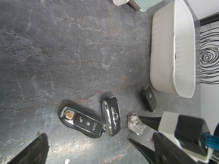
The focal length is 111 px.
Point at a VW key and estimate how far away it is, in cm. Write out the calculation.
Position in the image: (149, 98)
Edges: (143, 87), (153, 111)
Size in pixels = sqrt((153 - 143)^2 + (111 - 87)^2) = 26 px
True size: about 6.4 cm
Distance from the camera = focal length * true size / size in pixels = 111 * 6.4 / 26 = 27.3 cm
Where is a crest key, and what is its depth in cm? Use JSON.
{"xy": [81, 123], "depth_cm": 16.0}
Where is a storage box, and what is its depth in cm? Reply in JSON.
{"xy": [161, 51], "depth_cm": 27.9}
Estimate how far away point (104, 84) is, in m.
0.212
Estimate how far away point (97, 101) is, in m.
0.200
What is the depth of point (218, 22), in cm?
65.8
